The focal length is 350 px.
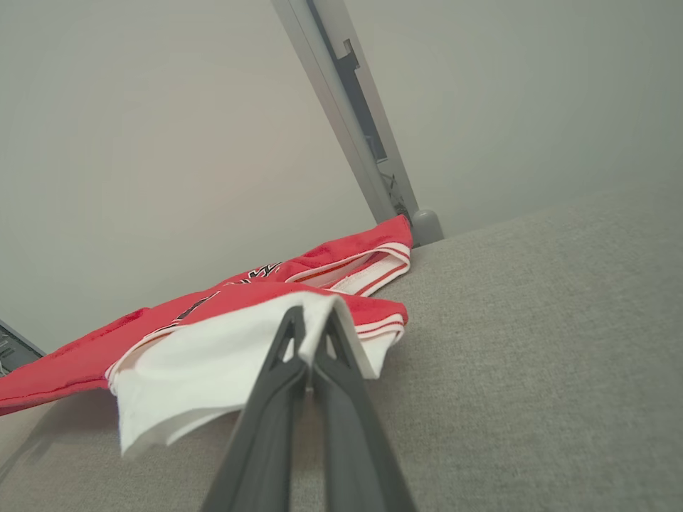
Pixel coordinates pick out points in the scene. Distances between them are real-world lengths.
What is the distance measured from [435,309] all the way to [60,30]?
625 millimetres

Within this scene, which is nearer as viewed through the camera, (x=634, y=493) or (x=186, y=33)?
(x=634, y=493)

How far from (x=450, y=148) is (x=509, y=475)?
45.8 cm

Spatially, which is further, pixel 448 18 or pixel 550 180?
pixel 550 180

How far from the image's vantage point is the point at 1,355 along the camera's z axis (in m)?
1.162

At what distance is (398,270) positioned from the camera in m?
0.270

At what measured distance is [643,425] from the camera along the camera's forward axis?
0.128 meters

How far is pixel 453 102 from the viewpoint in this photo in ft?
1.591

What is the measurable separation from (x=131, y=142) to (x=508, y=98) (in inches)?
21.72

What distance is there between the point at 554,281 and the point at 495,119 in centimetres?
35.7

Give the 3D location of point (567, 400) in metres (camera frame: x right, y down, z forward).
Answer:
(0.092, 0.059, 0.146)

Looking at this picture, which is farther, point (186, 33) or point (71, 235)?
point (71, 235)

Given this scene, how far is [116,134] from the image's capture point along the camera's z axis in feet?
1.755

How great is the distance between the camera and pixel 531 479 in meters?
0.127

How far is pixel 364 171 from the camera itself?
0.543 m

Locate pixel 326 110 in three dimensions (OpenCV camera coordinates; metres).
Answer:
(-0.024, -0.203, 0.502)

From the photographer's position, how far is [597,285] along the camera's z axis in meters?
0.189
